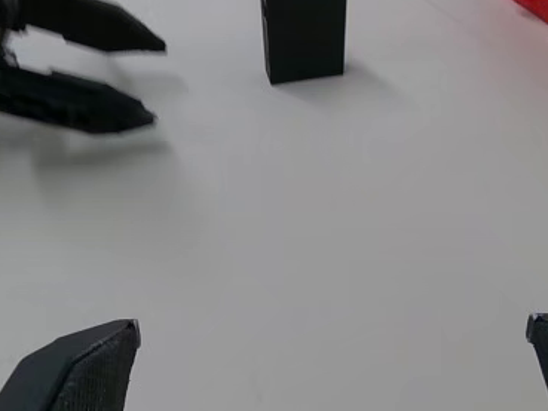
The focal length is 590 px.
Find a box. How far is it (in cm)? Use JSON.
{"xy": [302, 24], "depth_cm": 31.5}
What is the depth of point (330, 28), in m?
0.321
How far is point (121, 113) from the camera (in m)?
0.281
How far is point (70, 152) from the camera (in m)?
0.306
